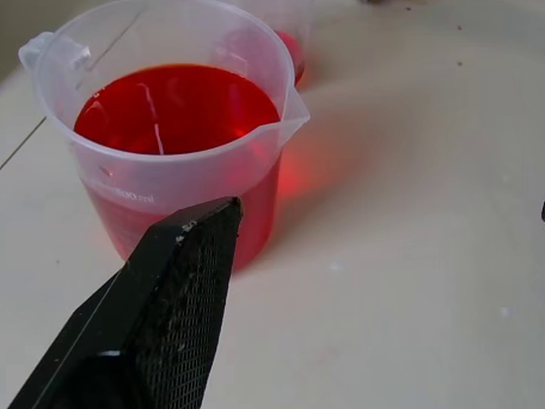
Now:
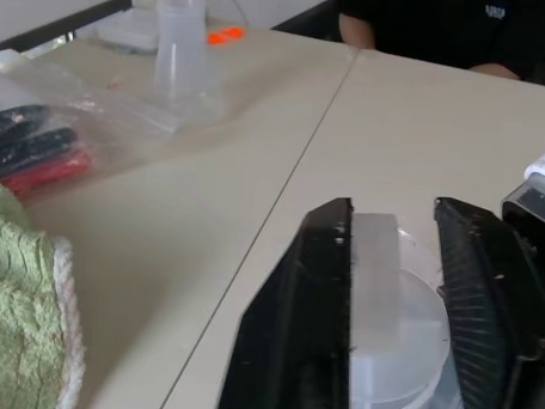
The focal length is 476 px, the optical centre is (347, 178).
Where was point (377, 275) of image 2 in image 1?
moved
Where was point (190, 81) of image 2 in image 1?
out of view
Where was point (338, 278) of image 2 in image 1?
on the gripper
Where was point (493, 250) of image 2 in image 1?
on the gripper
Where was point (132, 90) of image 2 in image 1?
out of view
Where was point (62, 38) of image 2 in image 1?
out of view
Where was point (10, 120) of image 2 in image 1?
out of view
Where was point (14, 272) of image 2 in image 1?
out of view
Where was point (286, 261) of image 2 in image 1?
on the gripper
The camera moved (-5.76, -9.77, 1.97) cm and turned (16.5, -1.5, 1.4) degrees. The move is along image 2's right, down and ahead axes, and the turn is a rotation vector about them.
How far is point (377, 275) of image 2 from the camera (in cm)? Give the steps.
Same point in image 1: it moved, so can't triangulate
Depth: about 9.3 cm
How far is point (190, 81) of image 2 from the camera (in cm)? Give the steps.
Same point in image 1: out of view, so can't triangulate
Depth: about 51.3 cm
